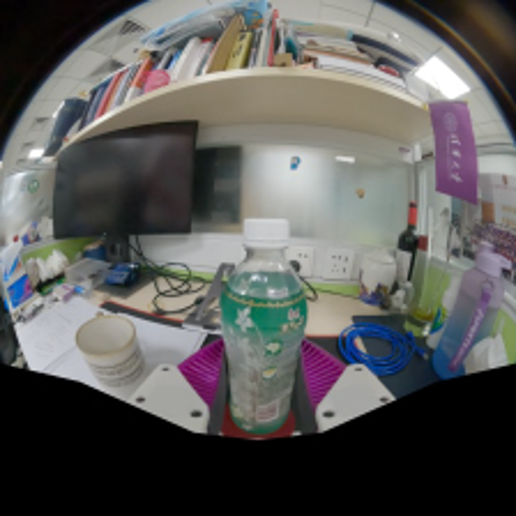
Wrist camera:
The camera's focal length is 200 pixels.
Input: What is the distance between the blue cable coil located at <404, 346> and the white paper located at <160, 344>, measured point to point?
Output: 439 mm.
